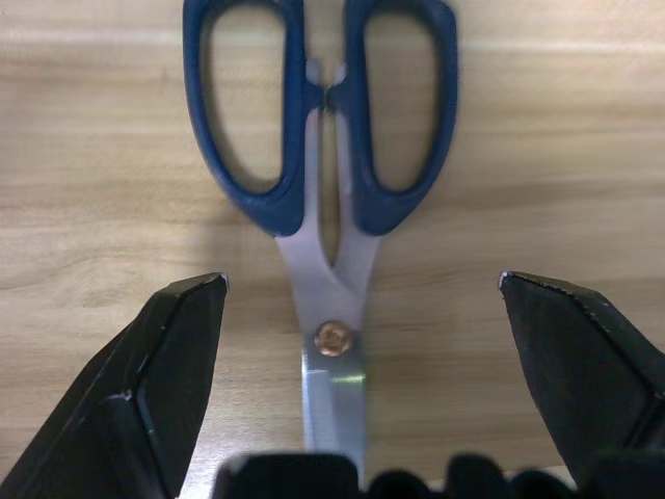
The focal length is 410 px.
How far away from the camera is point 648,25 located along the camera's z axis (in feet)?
0.459

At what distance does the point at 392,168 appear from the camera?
0.130m

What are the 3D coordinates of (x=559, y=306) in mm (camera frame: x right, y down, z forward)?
(46, 11, 83)

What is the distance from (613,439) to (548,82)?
0.374 feet

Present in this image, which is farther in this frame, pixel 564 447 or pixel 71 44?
pixel 71 44

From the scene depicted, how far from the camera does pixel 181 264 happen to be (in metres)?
0.128

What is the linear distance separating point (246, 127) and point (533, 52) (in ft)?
0.323

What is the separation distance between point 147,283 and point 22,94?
0.234 ft

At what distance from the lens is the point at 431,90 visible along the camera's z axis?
0.133m

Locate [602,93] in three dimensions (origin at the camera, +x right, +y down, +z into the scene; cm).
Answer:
(9.2, -5.4, 13.7)

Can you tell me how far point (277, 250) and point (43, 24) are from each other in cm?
10.3

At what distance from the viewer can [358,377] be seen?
126mm

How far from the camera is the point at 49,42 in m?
0.128

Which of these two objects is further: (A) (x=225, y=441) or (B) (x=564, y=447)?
(A) (x=225, y=441)

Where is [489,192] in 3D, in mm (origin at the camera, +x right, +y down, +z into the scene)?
(51, -19, 132)

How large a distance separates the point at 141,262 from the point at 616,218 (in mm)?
155

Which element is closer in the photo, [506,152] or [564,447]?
[564,447]

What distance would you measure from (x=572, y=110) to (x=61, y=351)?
181 millimetres

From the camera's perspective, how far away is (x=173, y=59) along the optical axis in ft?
0.426

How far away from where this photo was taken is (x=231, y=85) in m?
0.130

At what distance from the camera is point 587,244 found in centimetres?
13.4
